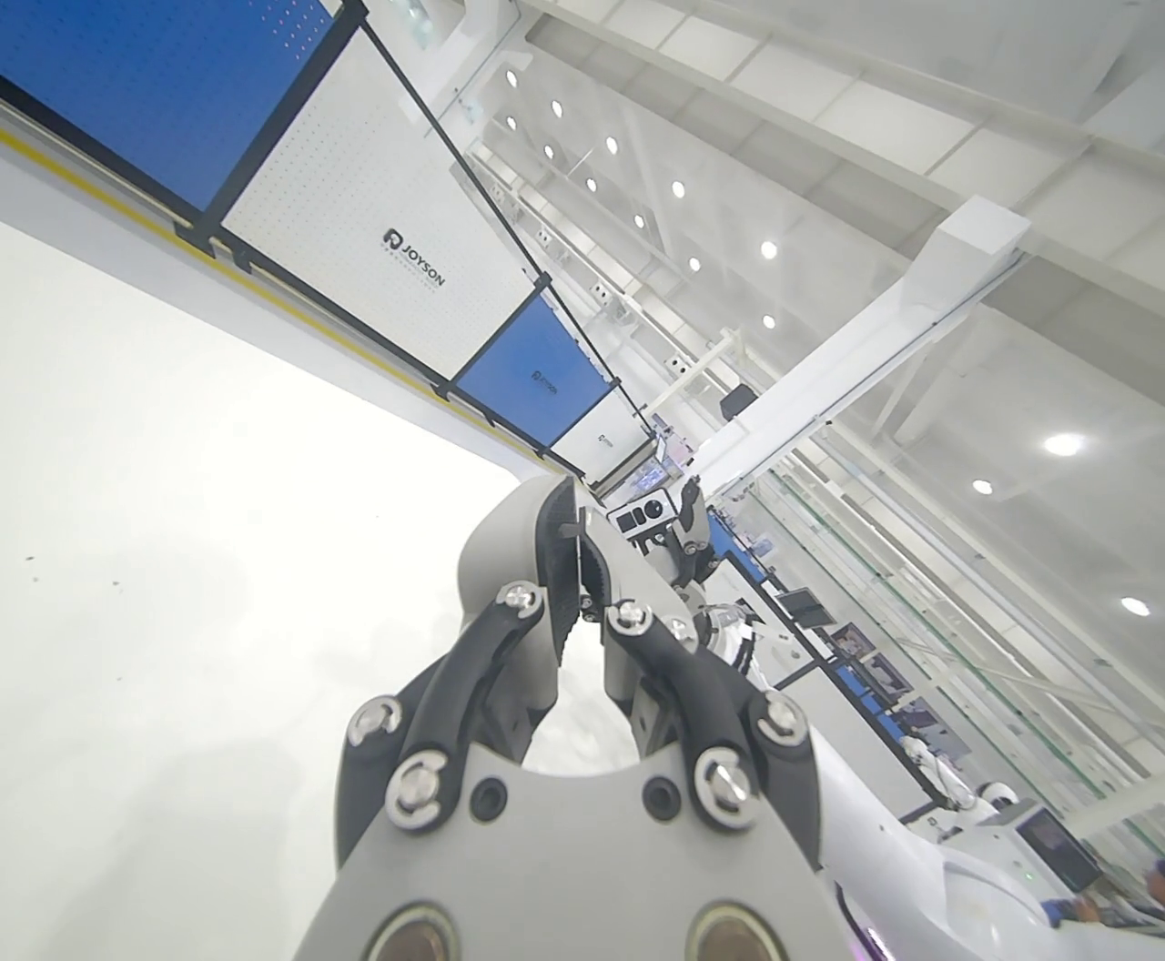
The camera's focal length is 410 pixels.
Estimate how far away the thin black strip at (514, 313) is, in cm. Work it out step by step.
Real size ≈ 81.8 cm
Edge pixels: (458, 381), (547, 275)
Size in the image = sqrt((547 - 458)^2 + (381 - 275)^2) = 138 px
Distance = focal length * real size / size in the image = 410 * 81.8 / 138 = 243.0 cm
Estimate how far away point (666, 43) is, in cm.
340.9
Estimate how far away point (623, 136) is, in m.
4.780
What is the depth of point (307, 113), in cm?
134.9
